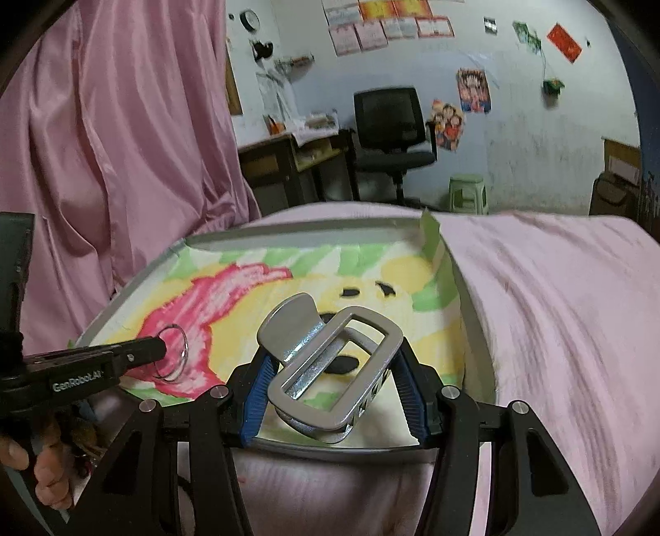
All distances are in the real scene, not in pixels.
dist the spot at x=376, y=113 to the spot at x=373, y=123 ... 83 millimetres
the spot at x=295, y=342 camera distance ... 102 millimetres
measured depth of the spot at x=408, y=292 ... 210 millimetres
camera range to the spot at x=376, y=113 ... 1436 millimetres
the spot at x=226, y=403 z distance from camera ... 69 millimetres
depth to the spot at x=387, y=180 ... 1866 millimetres
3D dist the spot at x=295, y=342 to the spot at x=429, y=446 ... 66 millimetres
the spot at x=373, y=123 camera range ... 1470 millimetres
